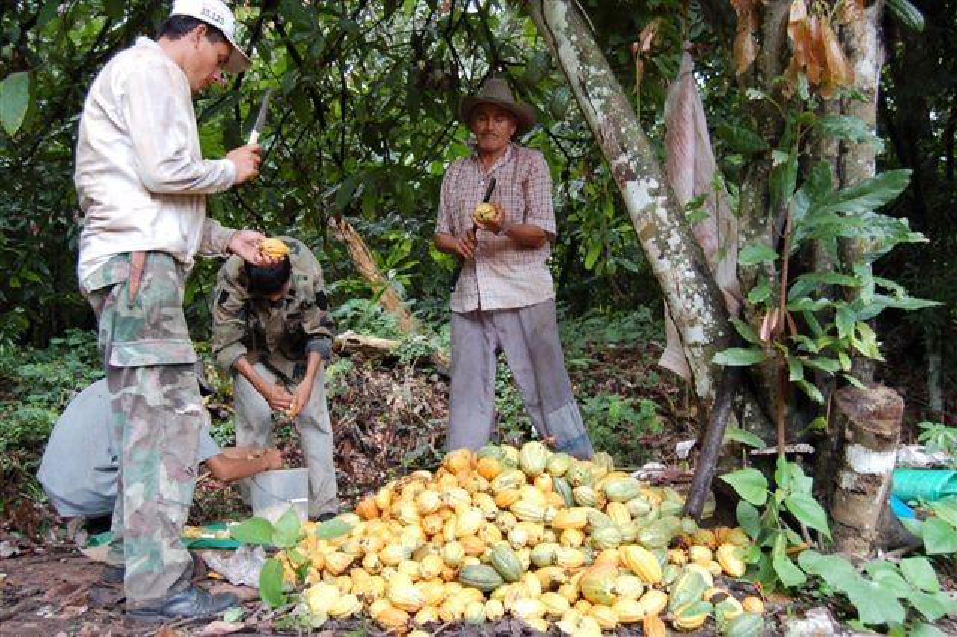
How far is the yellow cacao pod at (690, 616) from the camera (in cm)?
235.9
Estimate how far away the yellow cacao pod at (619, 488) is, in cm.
280.9
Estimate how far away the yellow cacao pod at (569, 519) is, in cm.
266.0
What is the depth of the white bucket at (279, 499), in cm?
312.1
